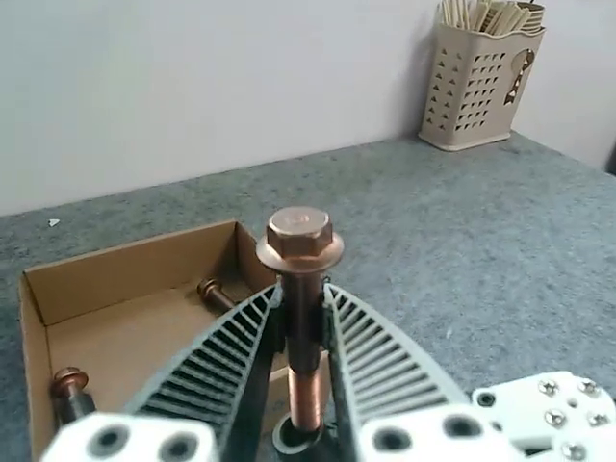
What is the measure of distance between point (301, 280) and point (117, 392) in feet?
0.721

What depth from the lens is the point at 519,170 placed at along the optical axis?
60.1 cm

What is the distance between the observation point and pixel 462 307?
36.6 cm

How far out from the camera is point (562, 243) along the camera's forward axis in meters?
0.458

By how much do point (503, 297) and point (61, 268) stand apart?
350 mm

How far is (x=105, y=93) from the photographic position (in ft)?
1.361

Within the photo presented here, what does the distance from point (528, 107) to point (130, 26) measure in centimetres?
67.2

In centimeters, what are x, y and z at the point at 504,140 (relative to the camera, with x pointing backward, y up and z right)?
(-69.6, 14.5, 31.4)

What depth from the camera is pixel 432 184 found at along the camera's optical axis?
547 mm

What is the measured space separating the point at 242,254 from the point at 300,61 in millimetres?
267

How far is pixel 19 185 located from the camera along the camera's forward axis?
41.5 cm

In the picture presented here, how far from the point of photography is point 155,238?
324 mm

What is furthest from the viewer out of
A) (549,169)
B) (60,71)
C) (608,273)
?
(549,169)

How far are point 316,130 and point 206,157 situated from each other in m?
0.153

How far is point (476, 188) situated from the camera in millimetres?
549

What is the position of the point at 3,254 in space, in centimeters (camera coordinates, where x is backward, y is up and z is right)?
(-37.6, -2.0, -26.3)

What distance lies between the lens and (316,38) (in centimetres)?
50.6

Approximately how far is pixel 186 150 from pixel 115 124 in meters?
0.080

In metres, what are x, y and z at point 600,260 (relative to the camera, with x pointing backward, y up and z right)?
(-0.436, -0.029, 0.293)

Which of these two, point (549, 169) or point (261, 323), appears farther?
point (549, 169)

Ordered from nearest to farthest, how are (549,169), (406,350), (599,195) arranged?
(406,350) < (599,195) < (549,169)

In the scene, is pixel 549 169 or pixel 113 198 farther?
pixel 549 169

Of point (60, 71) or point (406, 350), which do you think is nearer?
point (406, 350)
